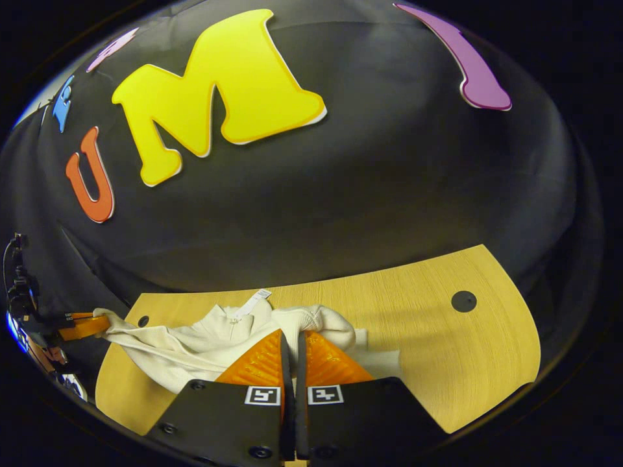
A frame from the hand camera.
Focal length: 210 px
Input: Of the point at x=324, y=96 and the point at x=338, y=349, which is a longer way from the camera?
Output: The point at x=324, y=96
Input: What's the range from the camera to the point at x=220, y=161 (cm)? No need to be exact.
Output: 28 centimeters
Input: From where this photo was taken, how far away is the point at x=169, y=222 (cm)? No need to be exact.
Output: 37 centimeters
